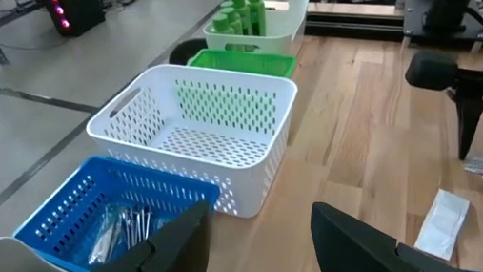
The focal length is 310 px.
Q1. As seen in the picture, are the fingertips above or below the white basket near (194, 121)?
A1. below

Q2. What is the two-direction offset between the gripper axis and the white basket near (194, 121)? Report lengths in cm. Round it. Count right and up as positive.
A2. -7, -3

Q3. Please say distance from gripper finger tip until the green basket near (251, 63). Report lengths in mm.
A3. 396

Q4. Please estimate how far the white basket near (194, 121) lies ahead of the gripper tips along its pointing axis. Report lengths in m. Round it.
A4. 0.33

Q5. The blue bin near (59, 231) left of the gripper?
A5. yes

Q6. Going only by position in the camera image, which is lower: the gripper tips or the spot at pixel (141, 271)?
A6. the spot at pixel (141, 271)

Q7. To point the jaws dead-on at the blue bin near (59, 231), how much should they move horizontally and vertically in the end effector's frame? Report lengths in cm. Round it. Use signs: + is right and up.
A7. -18, -10

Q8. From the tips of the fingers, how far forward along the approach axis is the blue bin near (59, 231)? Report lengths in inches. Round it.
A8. 6

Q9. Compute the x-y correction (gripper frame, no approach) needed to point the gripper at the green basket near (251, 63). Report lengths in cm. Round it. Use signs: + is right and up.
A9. 1, 4

